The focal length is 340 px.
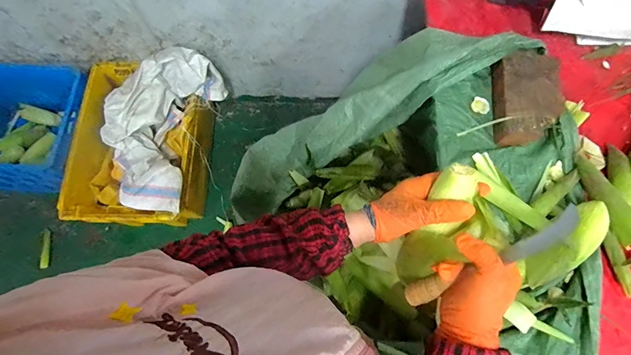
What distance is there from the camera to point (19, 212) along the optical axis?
5.290 ft

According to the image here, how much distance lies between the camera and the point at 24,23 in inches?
47.64

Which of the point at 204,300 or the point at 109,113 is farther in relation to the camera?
the point at 109,113

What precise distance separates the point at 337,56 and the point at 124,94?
757mm

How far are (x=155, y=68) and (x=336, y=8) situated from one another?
65.9 cm

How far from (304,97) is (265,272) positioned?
1.28m

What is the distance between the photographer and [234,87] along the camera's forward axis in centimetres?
143.9

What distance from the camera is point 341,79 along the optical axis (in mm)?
1336

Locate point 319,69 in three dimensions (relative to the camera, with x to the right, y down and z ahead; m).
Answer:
(0.015, -0.417, 1.296)

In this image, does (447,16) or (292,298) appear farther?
(447,16)

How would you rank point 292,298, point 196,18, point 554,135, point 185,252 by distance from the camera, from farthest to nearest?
point 196,18 → point 554,135 → point 185,252 → point 292,298

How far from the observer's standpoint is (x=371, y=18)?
3.506 feet

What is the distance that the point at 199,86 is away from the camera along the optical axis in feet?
4.06

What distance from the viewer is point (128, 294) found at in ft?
0.80

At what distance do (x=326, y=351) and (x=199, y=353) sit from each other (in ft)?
0.33

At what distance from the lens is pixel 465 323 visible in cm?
34.5

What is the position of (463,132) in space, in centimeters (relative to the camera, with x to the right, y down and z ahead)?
(28.6, -8.7, 64.7)

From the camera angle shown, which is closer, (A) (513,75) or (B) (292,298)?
(B) (292,298)

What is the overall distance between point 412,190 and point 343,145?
1.365 feet

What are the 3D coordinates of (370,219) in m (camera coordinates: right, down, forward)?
(0.068, 0.052, 0.417)

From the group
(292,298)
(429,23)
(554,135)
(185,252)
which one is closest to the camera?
(292,298)

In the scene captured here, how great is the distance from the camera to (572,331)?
505 mm

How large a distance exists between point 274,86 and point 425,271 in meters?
1.18
